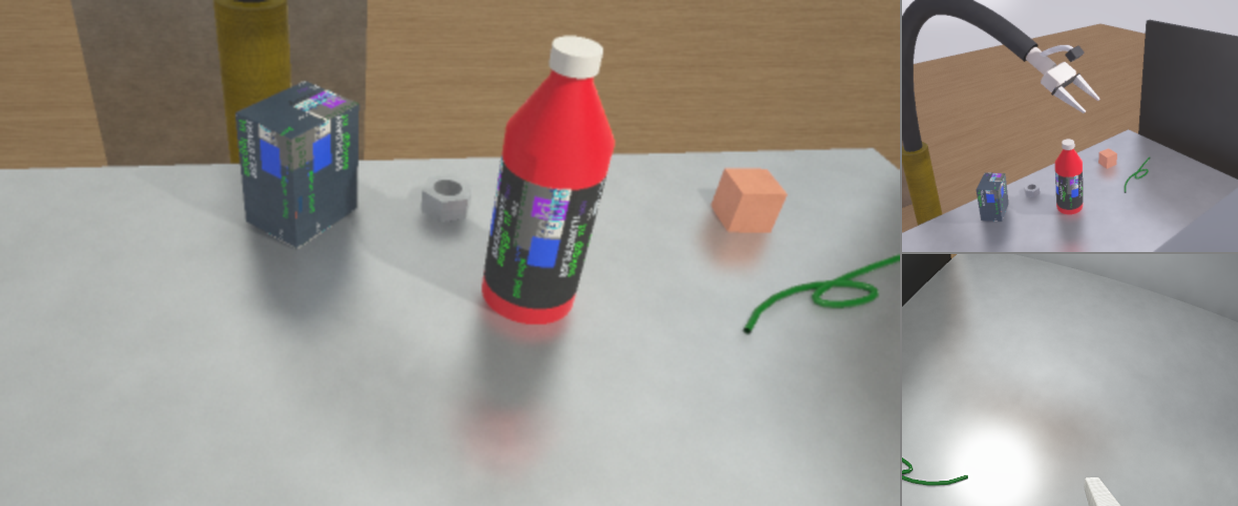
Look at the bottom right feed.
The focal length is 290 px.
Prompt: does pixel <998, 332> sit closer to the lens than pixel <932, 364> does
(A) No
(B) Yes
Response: A

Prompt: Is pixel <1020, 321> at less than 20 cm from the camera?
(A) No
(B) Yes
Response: A

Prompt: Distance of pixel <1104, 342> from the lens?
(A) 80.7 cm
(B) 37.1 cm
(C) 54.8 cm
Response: C

